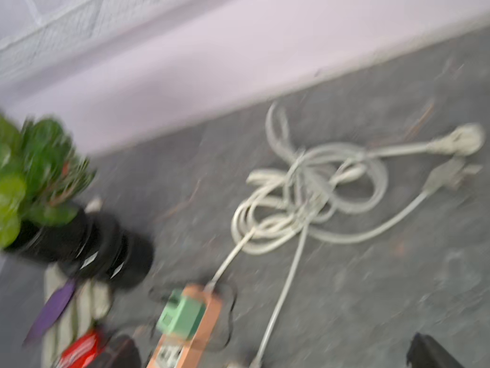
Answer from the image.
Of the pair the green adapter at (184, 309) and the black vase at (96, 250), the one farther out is the black vase.
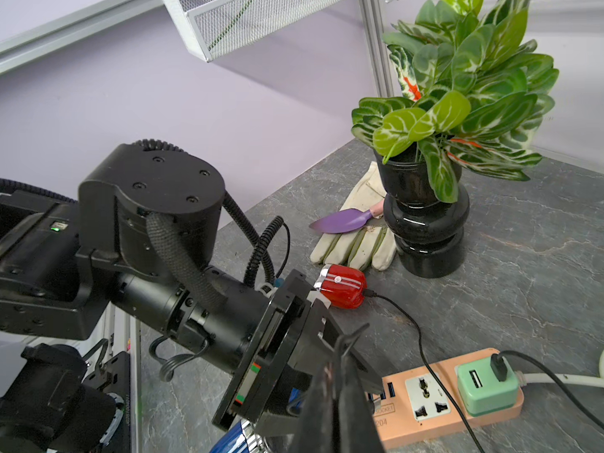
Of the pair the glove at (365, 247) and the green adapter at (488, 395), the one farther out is the glove.
